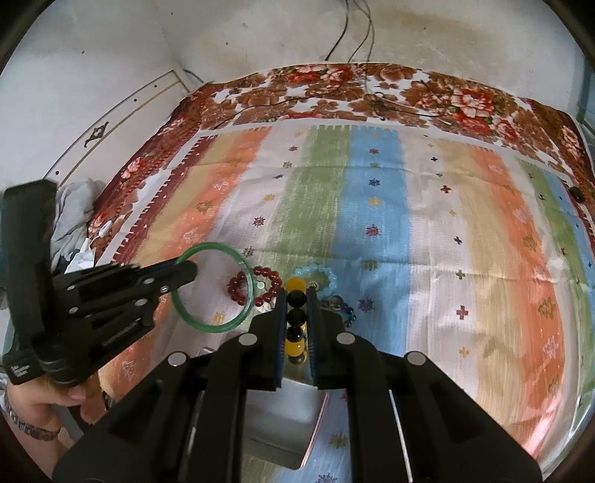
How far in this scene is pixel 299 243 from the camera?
0.354m

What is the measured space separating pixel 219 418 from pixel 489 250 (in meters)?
0.410

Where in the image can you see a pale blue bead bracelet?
[324, 273]

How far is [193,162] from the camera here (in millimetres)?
573

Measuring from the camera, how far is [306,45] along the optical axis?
2.336 ft

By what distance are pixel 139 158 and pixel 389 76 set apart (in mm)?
998

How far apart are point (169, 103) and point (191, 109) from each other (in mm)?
206

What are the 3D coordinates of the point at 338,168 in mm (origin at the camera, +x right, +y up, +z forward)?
(84, 146, 444)

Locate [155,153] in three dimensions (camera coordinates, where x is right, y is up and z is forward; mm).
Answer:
(-512, 314, 666)

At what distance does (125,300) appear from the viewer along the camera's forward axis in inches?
4.26

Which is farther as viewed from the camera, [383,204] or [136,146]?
[136,146]

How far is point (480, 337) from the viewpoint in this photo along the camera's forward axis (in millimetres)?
212

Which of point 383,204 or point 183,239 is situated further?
point 183,239

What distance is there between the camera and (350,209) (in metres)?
0.374

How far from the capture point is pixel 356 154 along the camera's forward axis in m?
0.467

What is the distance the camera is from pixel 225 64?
0.850 meters

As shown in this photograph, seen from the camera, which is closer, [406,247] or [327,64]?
[406,247]

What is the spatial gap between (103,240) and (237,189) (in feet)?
1.320
